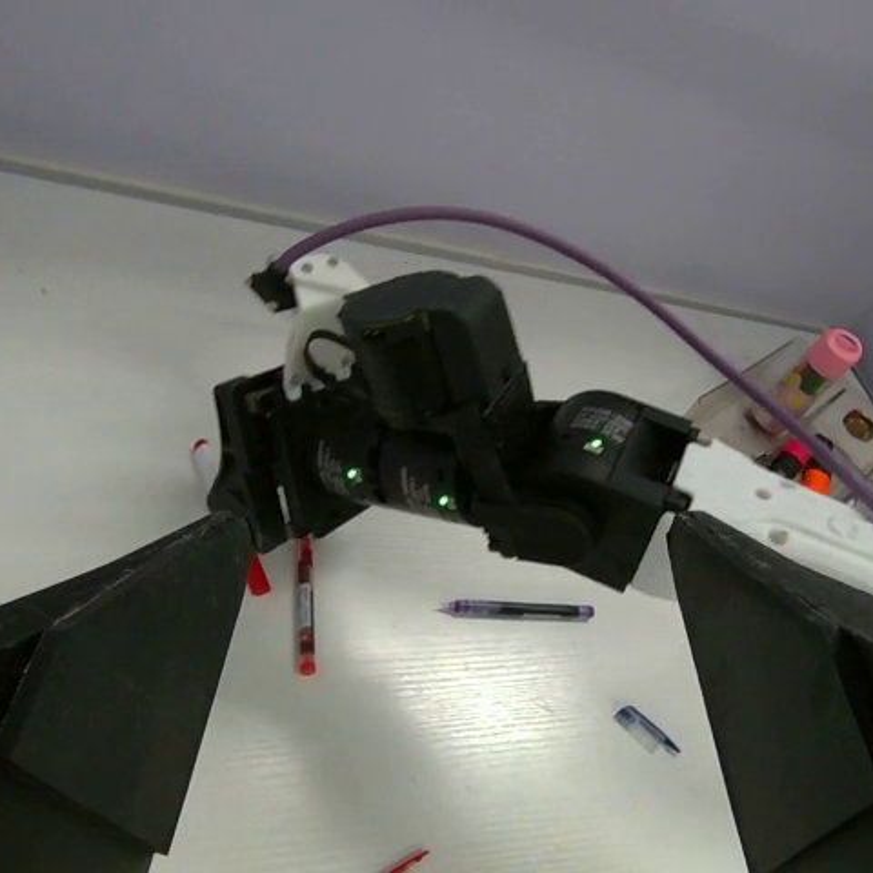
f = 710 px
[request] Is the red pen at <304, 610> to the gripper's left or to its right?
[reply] Left!
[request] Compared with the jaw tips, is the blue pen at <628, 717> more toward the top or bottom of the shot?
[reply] The blue pen at <628, 717> is closer to the bottom edge than the jaw tips.
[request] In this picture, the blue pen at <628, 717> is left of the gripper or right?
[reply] Right for the blue pen at <628, 717>.
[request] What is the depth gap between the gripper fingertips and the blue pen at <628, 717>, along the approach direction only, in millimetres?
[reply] The blue pen at <628, 717>: 83 millimetres.
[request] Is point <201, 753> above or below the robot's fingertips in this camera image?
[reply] Point <201, 753> appears below the robot's fingertips in the camera image.
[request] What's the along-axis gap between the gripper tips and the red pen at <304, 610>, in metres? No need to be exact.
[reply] 0.12 metres ahead.
